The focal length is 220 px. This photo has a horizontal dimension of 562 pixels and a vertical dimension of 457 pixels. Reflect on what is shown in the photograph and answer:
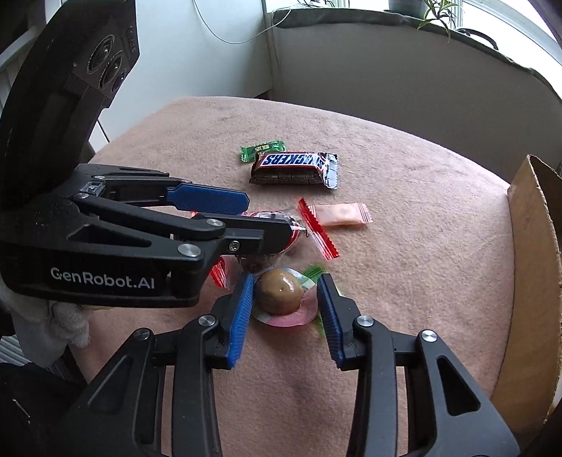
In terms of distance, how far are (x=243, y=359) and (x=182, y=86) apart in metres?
0.601

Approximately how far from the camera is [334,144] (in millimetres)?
222

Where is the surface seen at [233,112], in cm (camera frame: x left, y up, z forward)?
(7.3, 17.8, 30.3)

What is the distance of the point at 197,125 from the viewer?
0.959 ft

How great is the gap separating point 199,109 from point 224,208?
0.964 ft

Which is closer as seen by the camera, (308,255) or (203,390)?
(203,390)

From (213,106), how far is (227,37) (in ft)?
1.210

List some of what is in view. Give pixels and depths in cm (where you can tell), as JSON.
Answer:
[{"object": "clear wrapper", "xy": [280, 292]}, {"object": "pink sachet", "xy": [341, 215], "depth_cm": 15.8}, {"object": "green candy", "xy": [262, 151]}, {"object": "open cardboard box", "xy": [532, 269]}]

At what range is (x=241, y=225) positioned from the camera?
10.3cm

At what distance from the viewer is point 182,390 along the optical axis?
0.042 meters

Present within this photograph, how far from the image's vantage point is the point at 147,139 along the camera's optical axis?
30.0cm

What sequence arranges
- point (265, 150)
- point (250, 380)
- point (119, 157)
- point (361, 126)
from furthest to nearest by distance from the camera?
point (119, 157) → point (361, 126) → point (265, 150) → point (250, 380)

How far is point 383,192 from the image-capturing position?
174mm

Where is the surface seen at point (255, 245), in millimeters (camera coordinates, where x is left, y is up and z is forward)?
(12, -8, 104)

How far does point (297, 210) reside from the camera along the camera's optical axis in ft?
0.558

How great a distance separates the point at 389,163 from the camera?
0.196 metres

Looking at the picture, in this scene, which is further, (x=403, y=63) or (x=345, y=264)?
(x=403, y=63)

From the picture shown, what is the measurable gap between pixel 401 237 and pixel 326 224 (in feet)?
0.191
